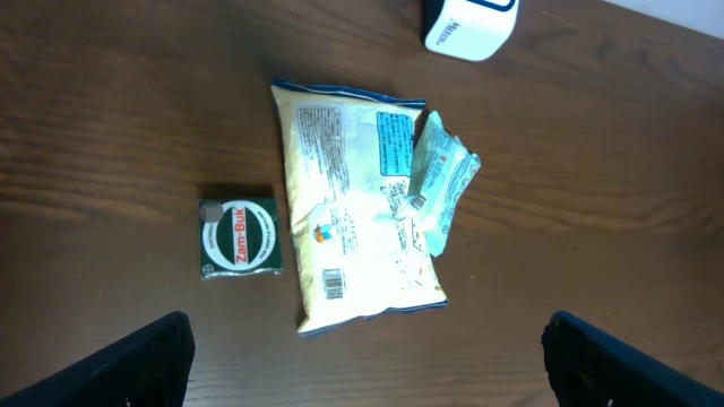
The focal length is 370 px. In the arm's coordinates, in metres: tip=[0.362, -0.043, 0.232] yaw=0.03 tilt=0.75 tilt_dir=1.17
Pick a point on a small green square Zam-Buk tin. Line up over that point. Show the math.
Small green square Zam-Buk tin: pixel (240, 221)
Spot straight below the gripper: (262, 296)
Gap right in the picture ≈ -0.023 m
Gap up in the picture ≈ 0.060 m
Picture right, in the arm's axes = (cos(yaw), sin(yaw)) = (cos(0.03), sin(0.03)) = (1.000, 0.030)
Picture up, in the arm's axes = (-sin(yaw), cos(yaw)) = (-0.030, 1.000)
Move = gap right × picture right + gap up × picture up = -0.023 × (1.000, 0.030) + 0.060 × (-0.030, 1.000) = (-0.025, 0.059) m
Goal = tip + move = (0.362, -0.043) + (-0.025, 0.059) = (0.337, 0.016) m
Distance to move = √((-0.025)² + 0.059²) = 0.064 m
Lined up before moving (within 0.02 m)? 0.064 ≥ 0.02, so no
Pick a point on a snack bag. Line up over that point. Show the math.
Snack bag: pixel (347, 126)
Spot straight below the gripper: (262, 296)
Gap right in the picture ≈ 0.051 m
Gap up in the picture ≈ 0.136 m
Picture right, in the arm's axes = (cos(yaw), sin(yaw)) = (cos(0.03), sin(0.03)) = (1.000, 0.030)
Picture up, in the arm's axes = (-sin(yaw), cos(yaw)) = (-0.030, 1.000)
Move = gap right × picture right + gap up × picture up = 0.051 × (1.000, 0.030) + 0.136 × (-0.030, 1.000) = (0.047, 0.138) m
Goal = tip + move = (0.362, -0.043) + (0.047, 0.138) = (0.409, 0.095) m
Distance to move = √(0.047² + 0.138²) = 0.146 m
Lined up before moving (within 0.02 m)? 0.146 ≥ 0.02, so no
